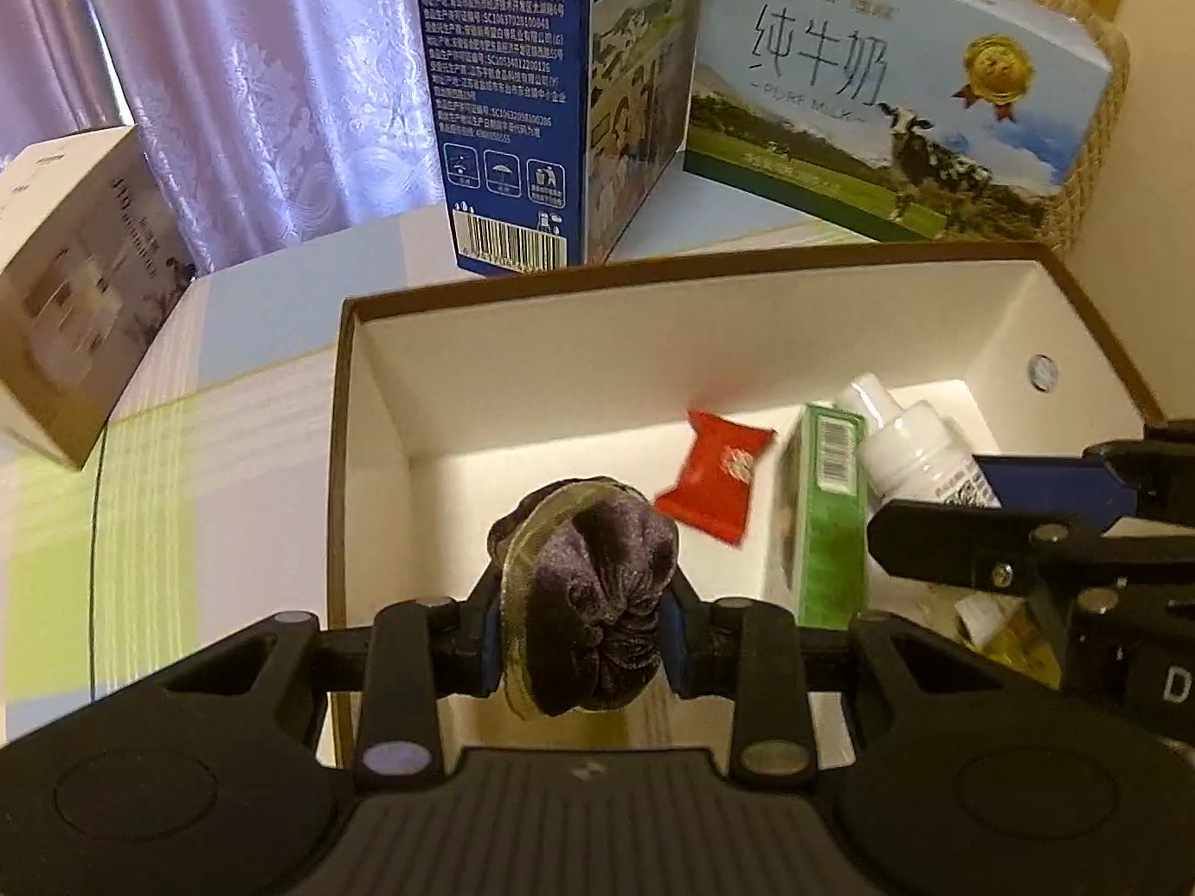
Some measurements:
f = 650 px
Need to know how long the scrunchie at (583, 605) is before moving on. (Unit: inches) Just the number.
2.0
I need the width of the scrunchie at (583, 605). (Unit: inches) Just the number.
1.3
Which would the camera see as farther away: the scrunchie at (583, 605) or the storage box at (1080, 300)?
storage box
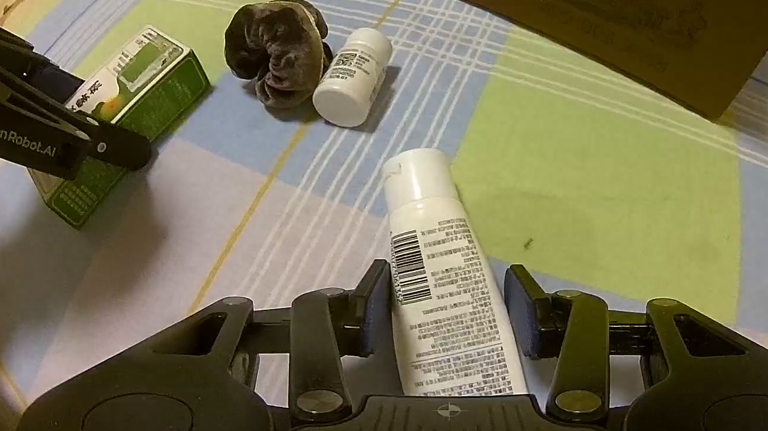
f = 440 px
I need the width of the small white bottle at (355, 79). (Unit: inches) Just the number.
1.1
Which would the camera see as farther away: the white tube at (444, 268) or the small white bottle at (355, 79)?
small white bottle
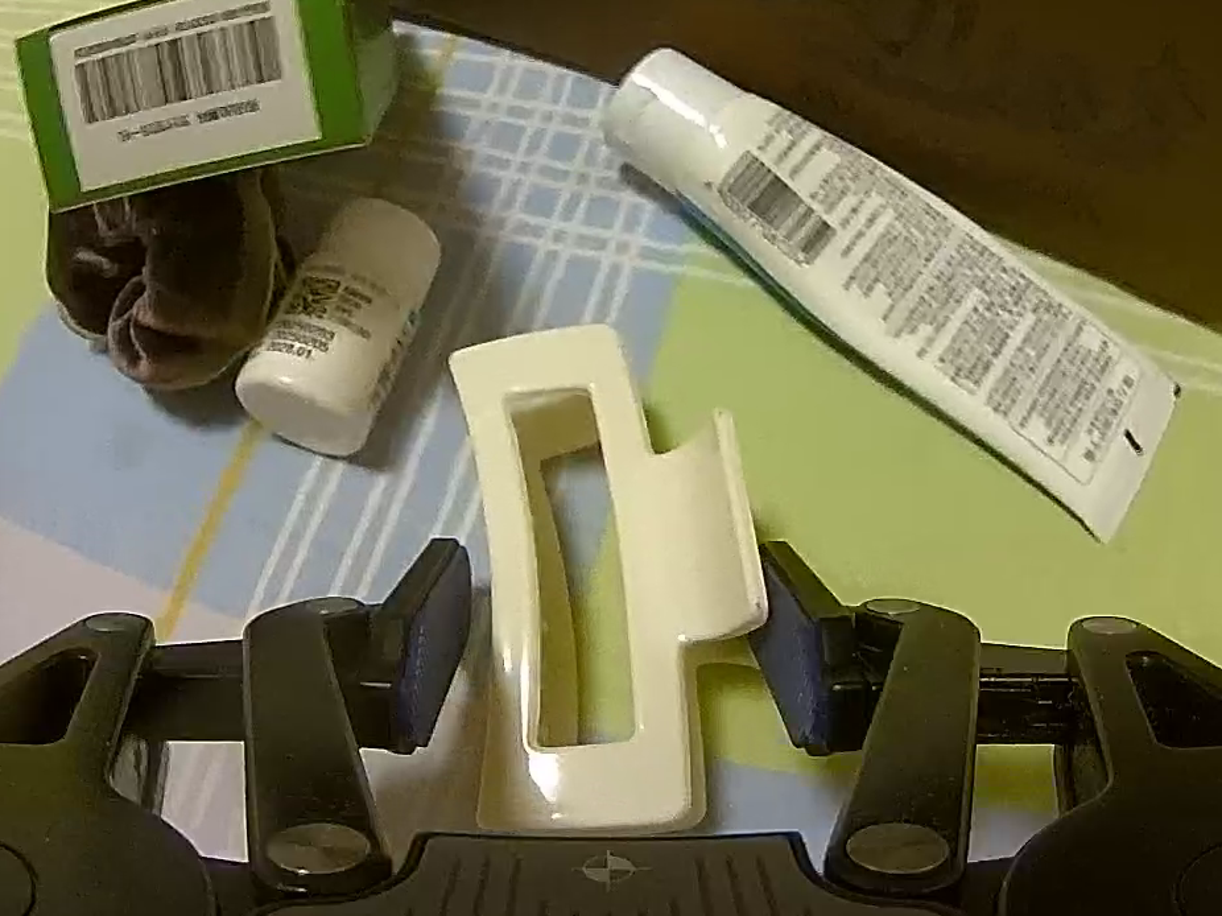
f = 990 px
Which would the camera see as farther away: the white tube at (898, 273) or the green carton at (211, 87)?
white tube
